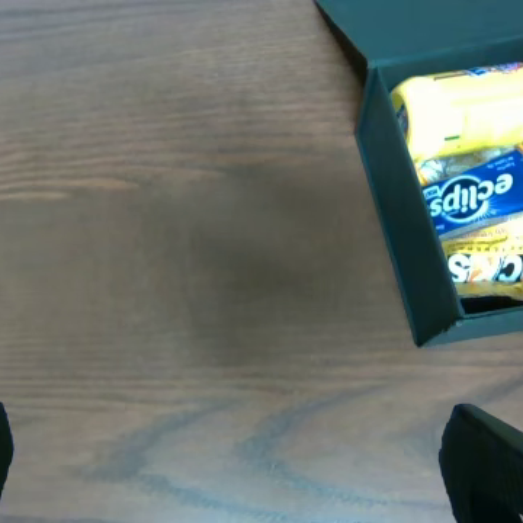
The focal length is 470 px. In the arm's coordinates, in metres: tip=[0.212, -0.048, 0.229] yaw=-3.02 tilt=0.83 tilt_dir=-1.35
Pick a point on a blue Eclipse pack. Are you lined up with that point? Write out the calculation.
Blue Eclipse pack: at (487, 195)
Going straight down, the gripper lands at: (259, 440)
Error right in the picture ≈ 0.158 m
Error up in the picture ≈ 0.153 m
Picture right, in the arm's axes = (cos(yaw), sin(yaw)) = (cos(-3.02), sin(-3.02)) = (-0.993, -0.121)
Picture up, in the arm's axes = (-sin(yaw), cos(yaw)) = (0.121, -0.993)
Move = error right * picture right + error up * picture up = 0.158 * (-0.993, -0.121) + 0.153 * (0.121, -0.993) = (-0.138, -0.171) m
New position = tip + move = (0.212, -0.048) + (-0.138, -0.171) = (0.074, -0.219) m
Length of the move = sqrt((-0.138)^2 + (-0.171)^2) = 0.220 m
Lined up (within 0.02 m)? 0.220 >= 0.02, so no
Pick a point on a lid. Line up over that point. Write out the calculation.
Lid: at (394, 28)
Going straight down, the gripper lands at: (259, 440)
Error right in the picture ≈ 0.110 m
Error up in the picture ≈ 0.287 m
Picture right, in the arm's axes = (cos(yaw), sin(yaw)) = (cos(-3.02), sin(-3.02)) = (-0.993, -0.121)
Picture up, in the arm's axes = (-sin(yaw), cos(yaw)) = (0.121, -0.993)
Move = error right * picture right + error up * picture up = 0.110 * (-0.993, -0.121) + 0.287 * (0.121, -0.993) = (-0.075, -0.298) m
New position = tip + move = (0.212, -0.048) + (-0.075, -0.298) = (0.137, -0.346) m
Length of the move = sqrt((-0.075)^2 + (-0.298)^2) = 0.307 m
Lined up before the move (within 0.02 m)? 0.307 >= 0.02, so no
